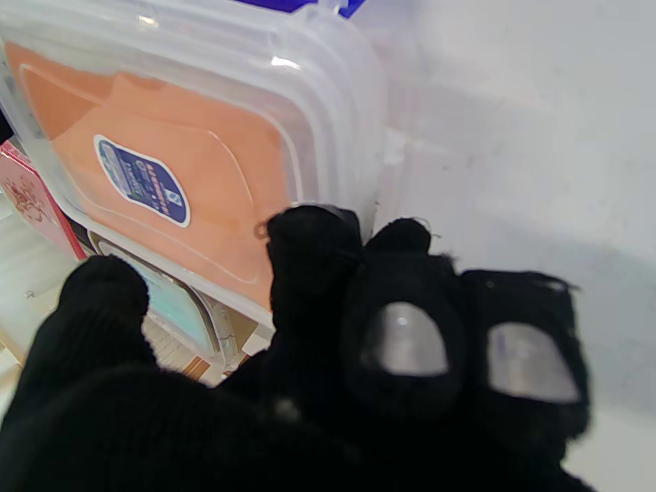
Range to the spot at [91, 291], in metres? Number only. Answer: 0.082
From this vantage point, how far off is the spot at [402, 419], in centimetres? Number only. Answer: 6.2
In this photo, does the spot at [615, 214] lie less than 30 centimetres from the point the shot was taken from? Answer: Yes.
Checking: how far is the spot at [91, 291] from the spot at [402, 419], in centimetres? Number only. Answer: 7.1
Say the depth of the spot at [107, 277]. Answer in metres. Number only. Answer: 0.087
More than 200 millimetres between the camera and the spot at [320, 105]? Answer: No.
